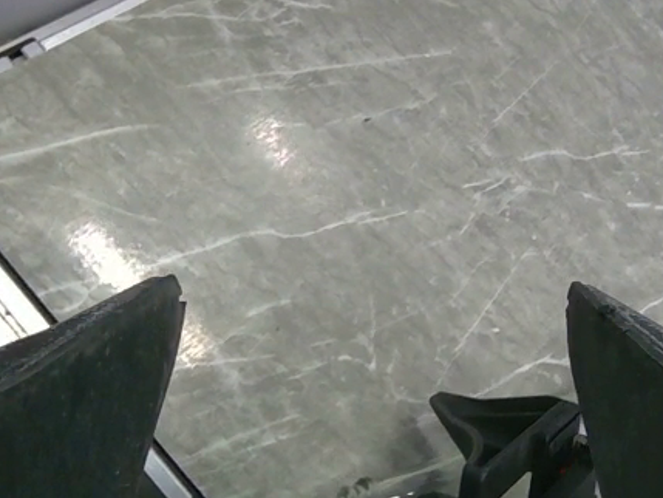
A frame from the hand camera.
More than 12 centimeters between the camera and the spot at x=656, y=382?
no
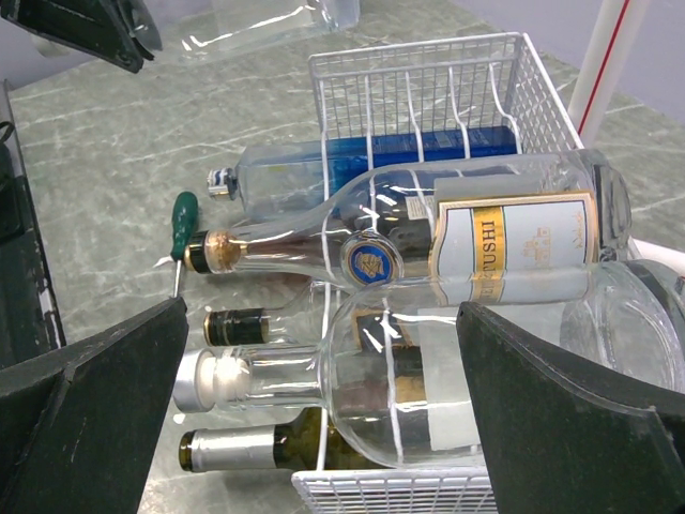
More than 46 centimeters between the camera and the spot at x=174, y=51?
no
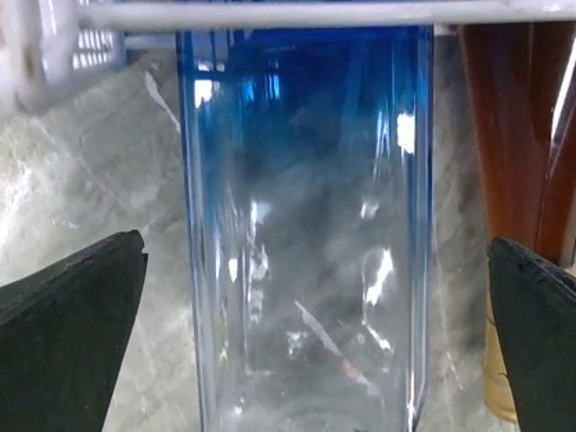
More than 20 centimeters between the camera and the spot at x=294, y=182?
no
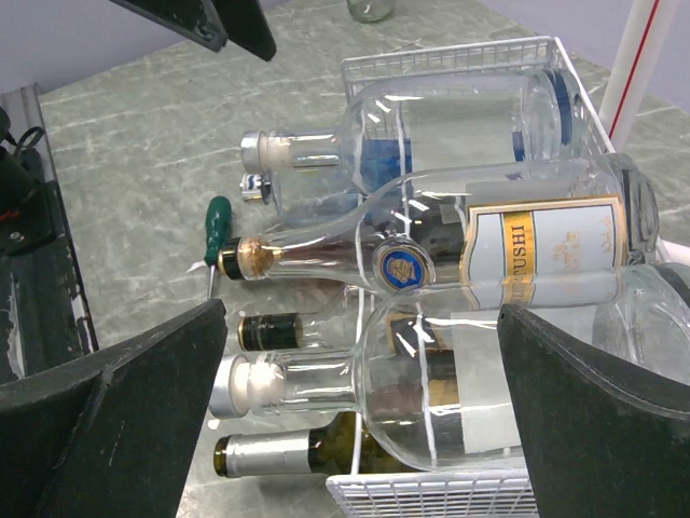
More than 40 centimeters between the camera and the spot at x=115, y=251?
yes
